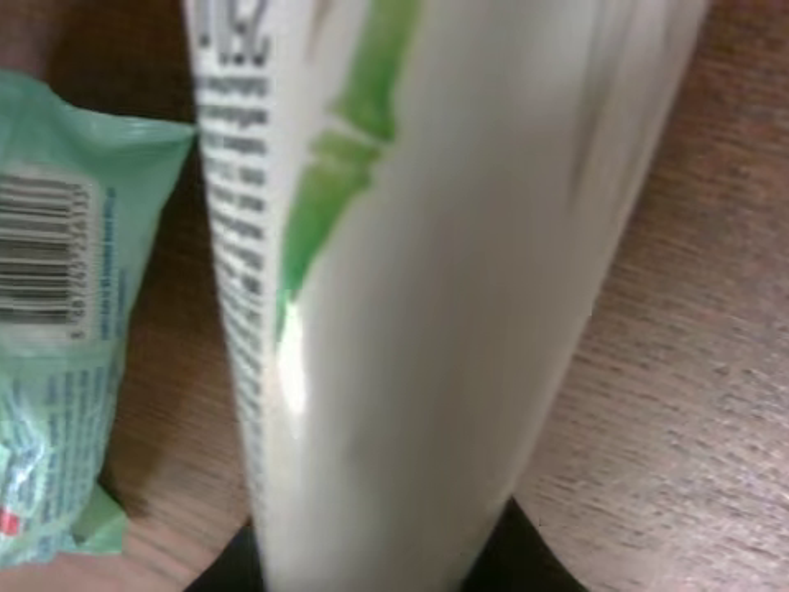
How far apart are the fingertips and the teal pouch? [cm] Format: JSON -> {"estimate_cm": 7.6}
